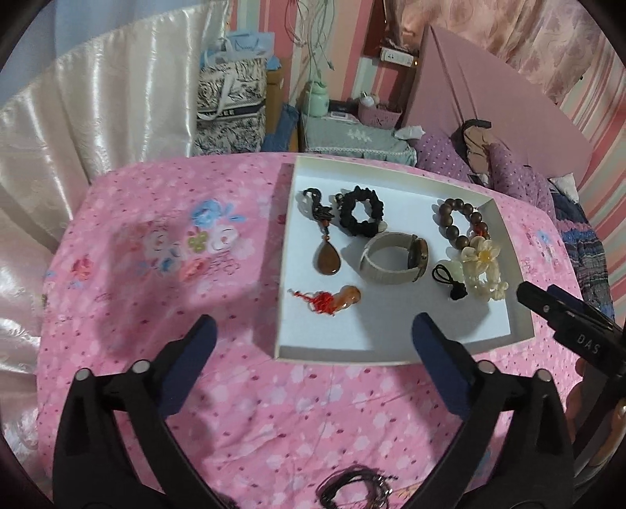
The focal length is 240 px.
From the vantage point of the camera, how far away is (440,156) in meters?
0.843

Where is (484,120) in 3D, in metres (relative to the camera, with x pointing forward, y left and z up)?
(0.857, -0.864, 0.658)

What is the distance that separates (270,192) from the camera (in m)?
0.296

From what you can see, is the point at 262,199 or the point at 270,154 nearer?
the point at 262,199

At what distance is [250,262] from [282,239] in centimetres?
4.5

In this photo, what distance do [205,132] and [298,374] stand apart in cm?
73.3

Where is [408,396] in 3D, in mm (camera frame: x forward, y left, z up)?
(196, -96, -146)

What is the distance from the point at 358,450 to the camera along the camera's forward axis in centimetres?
16.5

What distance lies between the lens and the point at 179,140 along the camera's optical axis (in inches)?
18.34

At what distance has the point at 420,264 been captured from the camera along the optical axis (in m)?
0.228

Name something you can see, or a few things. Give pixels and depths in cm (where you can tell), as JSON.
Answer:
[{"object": "black scrunchie", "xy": [360, 212], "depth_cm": 29.9}, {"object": "red knot", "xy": [333, 300], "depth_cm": 23.2}, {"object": "pink floral bedspread", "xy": [157, 274], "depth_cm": 21.2}, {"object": "dark knotted cord", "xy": [327, 259]}, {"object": "white tray", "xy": [286, 274]}, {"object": "beige band", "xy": [393, 260]}]

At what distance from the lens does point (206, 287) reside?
8.67 inches

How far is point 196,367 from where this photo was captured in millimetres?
83

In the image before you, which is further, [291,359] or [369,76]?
[369,76]

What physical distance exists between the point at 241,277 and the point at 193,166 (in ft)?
0.645

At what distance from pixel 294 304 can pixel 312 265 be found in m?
0.047

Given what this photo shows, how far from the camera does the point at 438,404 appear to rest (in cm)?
19.2
